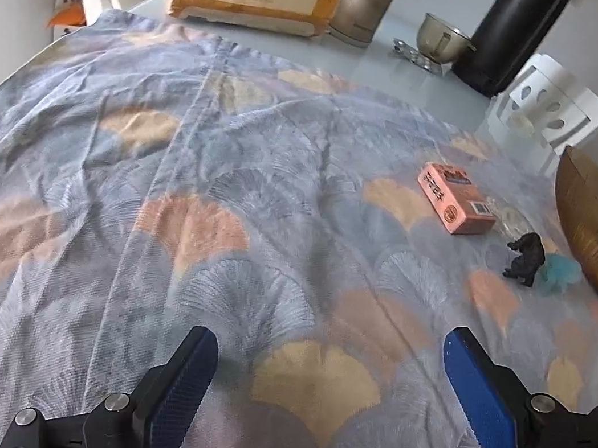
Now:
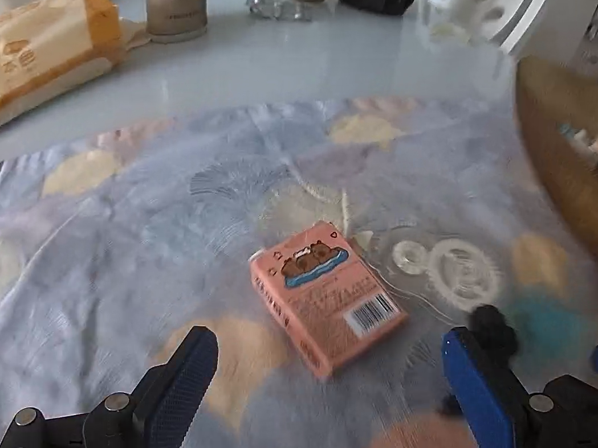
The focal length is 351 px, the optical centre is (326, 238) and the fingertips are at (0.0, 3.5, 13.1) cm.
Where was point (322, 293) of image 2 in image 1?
[461, 190]
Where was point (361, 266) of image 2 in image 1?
[476, 190]
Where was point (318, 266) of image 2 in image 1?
[459, 180]
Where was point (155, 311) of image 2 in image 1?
[366, 165]
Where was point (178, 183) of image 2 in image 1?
[376, 118]
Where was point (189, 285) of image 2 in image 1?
[384, 164]
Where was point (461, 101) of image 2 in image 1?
[522, 164]
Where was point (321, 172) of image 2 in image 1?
[448, 154]
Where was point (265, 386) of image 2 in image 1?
[422, 221]
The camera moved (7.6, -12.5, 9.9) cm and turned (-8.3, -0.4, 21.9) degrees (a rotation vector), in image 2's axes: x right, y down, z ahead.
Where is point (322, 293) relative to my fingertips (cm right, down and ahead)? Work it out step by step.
In image 1: (461, 190)
Lens distortion: small
Without the rotation = (461, 190) rotated by (8.3, 0.4, -21.9) degrees = (431, 88)
Disparity in y = 88 - 293 = -205 px
Pixels from centre = 88 - 238 = -150 px
Depth = (focal length * move down - pixels from centre * move ahead) / disparity = (351 * (-12.5) - (-150) * 9.9) / (-205) = (-4387.5 - (-1485)) / (-205) = -2902.5 / (-205) = 14.2 cm
Right of the camera = (x - centre x) * depth / focal length = (322 - 326) * 14.2 / 351 = -0.2 cm
Down from the camera = (y - centre y) * depth / focal length = (293 - 238) * 14.2 / 351 = 2.2 cm
From the fingertips = (right, down, depth) - fingertips = (-0.2, 2.2, 14.2) - (0.0, 3.5, 13.1) = (-0.2, -1.3, 1.1) cm
Between the fingers? maybe
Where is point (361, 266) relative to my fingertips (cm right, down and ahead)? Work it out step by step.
In image 1: (476, 190)
Lens distortion: too large to triangulate
Depth: about 14.4 cm
Right of the camera = (x - centre x) * depth / focal length = (361 - 326) * 14.4 / 351 = 1.4 cm
Down from the camera = (y - centre y) * depth / focal length = (266 - 238) * 14.4 / 351 = 1.1 cm
From the fingertips = (right, down, depth) - fingertips = (1.4, 1.1, 14.4) - (0.0, 3.5, 13.1) = (1.4, -2.4, 1.3) cm
Between the fingers? no
